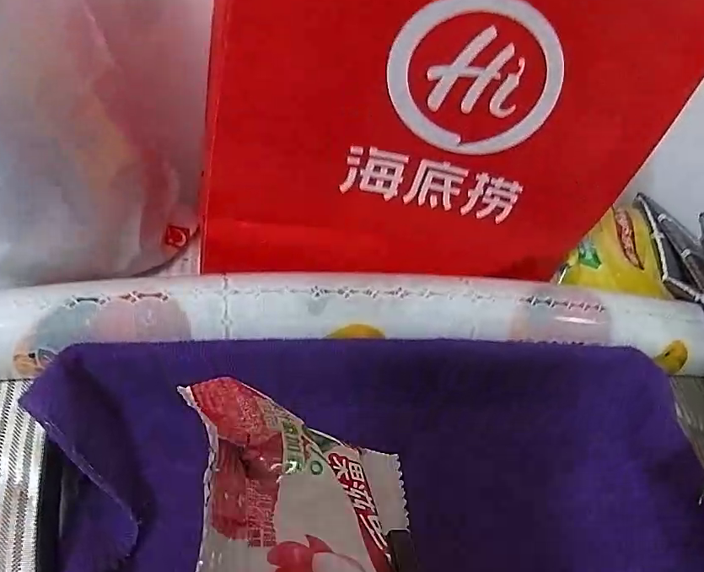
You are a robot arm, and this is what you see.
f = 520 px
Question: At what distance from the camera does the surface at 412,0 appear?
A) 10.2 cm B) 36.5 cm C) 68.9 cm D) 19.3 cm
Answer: D) 19.3 cm

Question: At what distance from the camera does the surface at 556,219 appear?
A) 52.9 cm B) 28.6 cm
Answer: B) 28.6 cm

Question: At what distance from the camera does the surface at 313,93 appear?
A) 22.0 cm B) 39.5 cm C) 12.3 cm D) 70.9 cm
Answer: A) 22.0 cm

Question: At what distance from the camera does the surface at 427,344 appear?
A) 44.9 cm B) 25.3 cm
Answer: B) 25.3 cm

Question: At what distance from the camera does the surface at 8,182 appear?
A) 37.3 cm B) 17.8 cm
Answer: B) 17.8 cm

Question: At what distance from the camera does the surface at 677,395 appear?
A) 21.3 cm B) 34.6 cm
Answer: B) 34.6 cm

